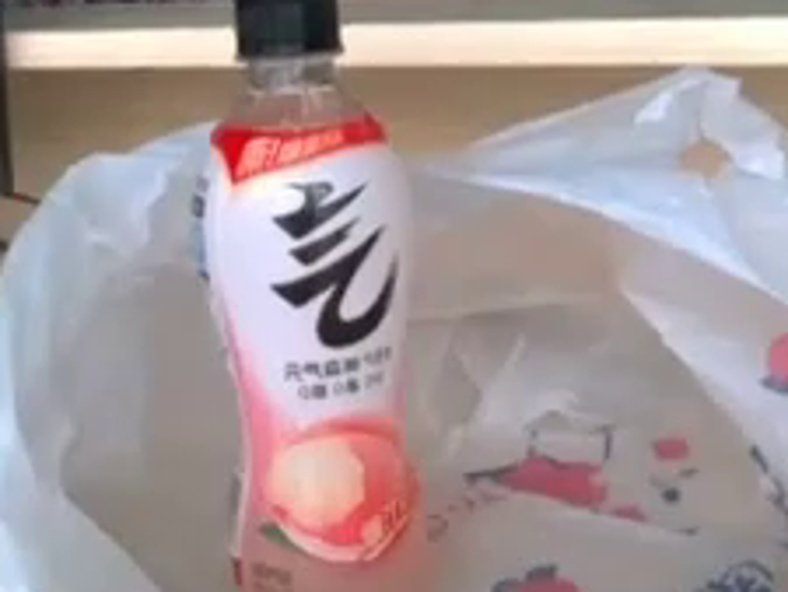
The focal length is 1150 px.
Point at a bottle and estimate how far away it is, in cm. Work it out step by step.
Location: (302, 187)
Edges: (220, 329), (405, 315)
Span in the image = √((405 - 220)² + (329 - 315)²) = 186 px
Actual span ≈ 5.4 cm
Depth = focal length × actual span / span in the image = 1150 × 5.4 / 186 = 33.4 cm
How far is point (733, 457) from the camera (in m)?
0.419
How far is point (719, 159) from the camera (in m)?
0.373
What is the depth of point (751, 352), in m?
0.391
